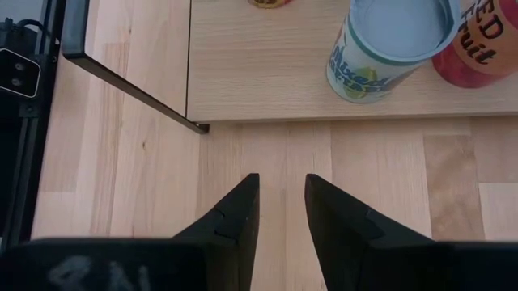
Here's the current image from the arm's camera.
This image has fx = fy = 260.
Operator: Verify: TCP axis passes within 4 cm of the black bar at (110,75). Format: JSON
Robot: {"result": false}
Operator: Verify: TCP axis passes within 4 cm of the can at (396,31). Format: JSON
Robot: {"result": false}
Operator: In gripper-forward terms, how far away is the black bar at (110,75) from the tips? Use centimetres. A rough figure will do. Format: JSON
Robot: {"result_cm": 4}
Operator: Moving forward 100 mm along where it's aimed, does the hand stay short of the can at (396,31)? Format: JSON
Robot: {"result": false}
